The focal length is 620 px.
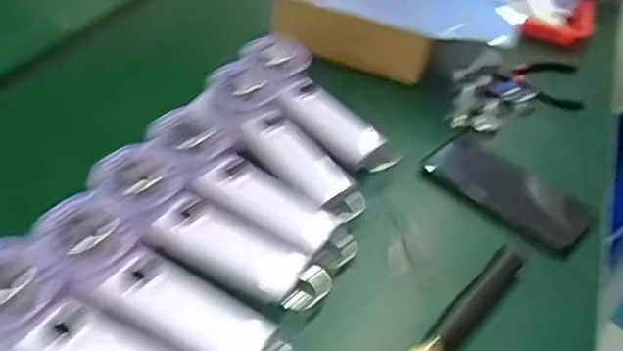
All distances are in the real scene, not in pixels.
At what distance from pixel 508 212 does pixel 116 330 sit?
1.364ft

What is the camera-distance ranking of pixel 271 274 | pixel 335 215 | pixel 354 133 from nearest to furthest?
pixel 271 274
pixel 335 215
pixel 354 133

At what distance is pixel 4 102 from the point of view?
0.82m

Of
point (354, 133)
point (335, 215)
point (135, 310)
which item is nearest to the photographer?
point (135, 310)

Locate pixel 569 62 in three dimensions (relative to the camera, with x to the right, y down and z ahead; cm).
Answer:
(36.7, -16.1, 87.8)

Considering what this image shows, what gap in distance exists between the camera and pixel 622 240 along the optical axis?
1.40 m

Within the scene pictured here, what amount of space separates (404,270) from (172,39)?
50.8 centimetres

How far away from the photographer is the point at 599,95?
2.566 ft

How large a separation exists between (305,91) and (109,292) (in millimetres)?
307

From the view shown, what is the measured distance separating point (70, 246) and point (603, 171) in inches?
20.85

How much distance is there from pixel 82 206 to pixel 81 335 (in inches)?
3.74

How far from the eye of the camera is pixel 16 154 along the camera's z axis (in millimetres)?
818

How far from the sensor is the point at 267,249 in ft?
1.60

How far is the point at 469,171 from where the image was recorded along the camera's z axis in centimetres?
66.0

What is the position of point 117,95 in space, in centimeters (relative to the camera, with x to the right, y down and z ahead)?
(-27.0, -11.1, 85.7)

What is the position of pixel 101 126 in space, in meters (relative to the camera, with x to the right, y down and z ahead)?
(-0.290, -0.067, 0.850)

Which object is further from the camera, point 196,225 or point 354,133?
point 354,133

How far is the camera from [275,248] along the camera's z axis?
1.606 feet

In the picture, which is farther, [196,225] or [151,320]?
[196,225]

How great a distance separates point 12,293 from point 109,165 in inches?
5.14

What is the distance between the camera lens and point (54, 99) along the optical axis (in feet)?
2.76

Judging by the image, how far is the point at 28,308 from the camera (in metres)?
0.39
